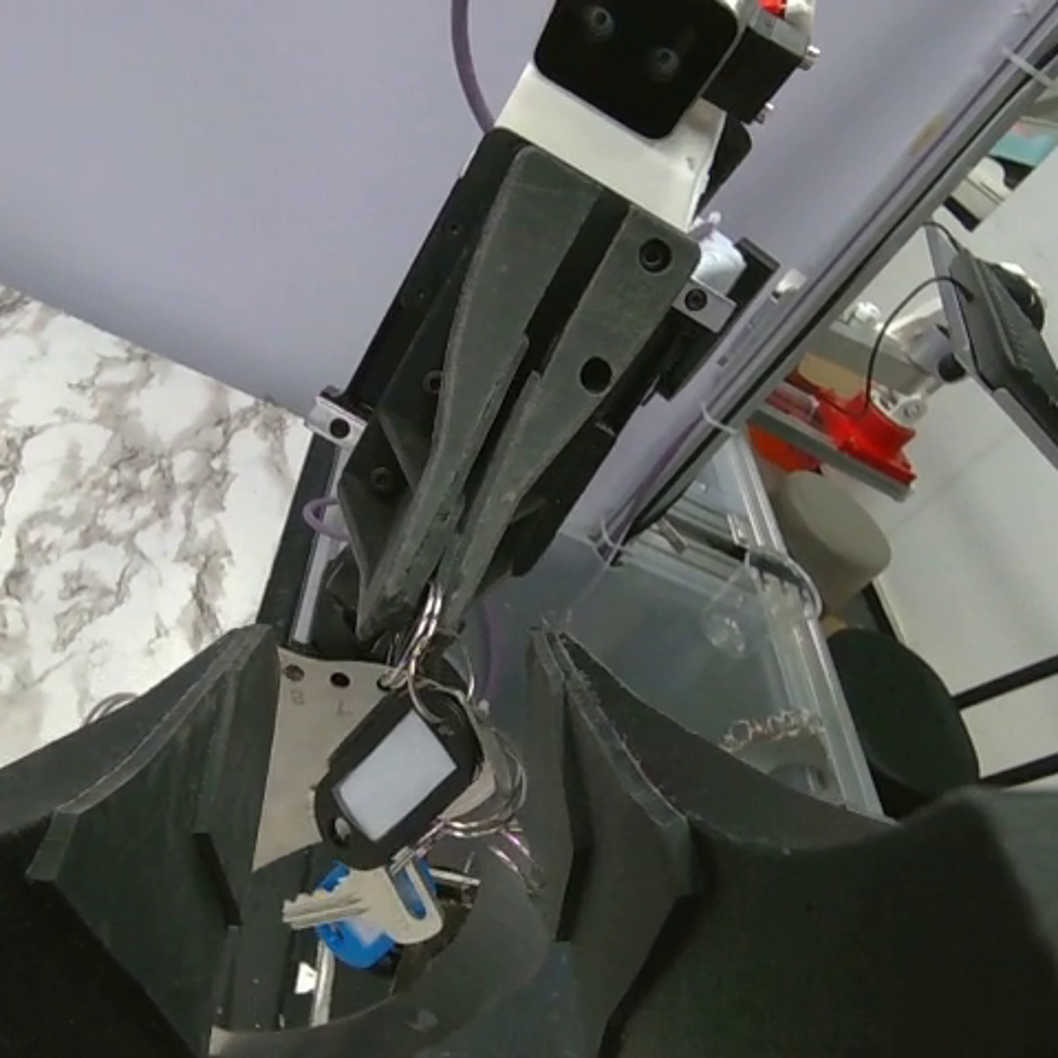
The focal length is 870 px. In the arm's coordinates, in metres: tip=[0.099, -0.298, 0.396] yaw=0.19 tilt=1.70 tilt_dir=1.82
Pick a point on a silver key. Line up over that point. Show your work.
Silver key: pixel (366, 893)
Spot straight below the gripper: (324, 757)
Gap right in the image ≈ 0.024 m
Gap up in the image ≈ -0.010 m
Image right, in the arm's axes = (cos(yaw), sin(yaw)) = (cos(0.19), sin(0.19)) = (0.982, 0.189)
Image up, in the arm's axes = (-sin(yaw), cos(yaw)) = (-0.189, 0.982)
Move = gap right * image right + gap up * image up = 0.024 * (0.982, 0.189) + (-0.010) * (-0.189, 0.982) = (0.025, -0.005) m
Goal = tip + move = (0.099, -0.298) + (0.025, -0.005) = (0.124, -0.303) m
Distance to move = sqrt(0.025^2 + (-0.005)^2) = 0.025 m
Already lined up (within 0.02 m)? 0.025 >= 0.02, so no
